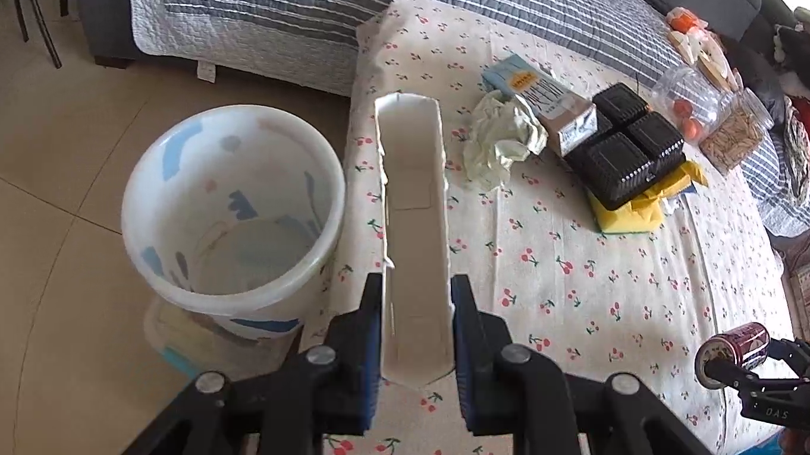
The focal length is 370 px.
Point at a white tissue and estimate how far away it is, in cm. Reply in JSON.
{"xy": [506, 130], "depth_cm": 27.9}
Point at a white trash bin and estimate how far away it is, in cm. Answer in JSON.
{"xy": [232, 208], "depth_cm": 39.0}
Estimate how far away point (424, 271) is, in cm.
11.6
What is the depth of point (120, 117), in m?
0.575
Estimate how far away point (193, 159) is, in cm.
30.2
